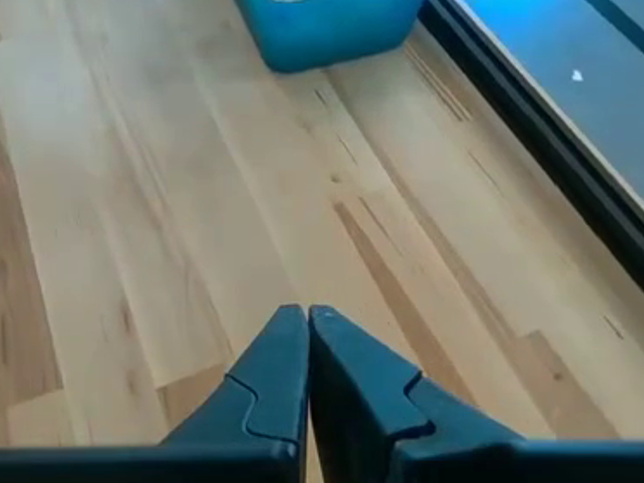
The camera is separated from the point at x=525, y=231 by 35 centimeters.
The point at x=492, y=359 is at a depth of 31 centimeters.
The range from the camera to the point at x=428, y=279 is 33 centimeters.
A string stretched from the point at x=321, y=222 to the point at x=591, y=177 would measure 17 centimeters.
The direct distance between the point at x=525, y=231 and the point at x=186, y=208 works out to 21 centimeters.
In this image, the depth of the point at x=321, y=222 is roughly 34 centimeters.
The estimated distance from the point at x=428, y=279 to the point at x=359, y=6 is 18 centimeters.
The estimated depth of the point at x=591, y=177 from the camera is 36 centimeters.
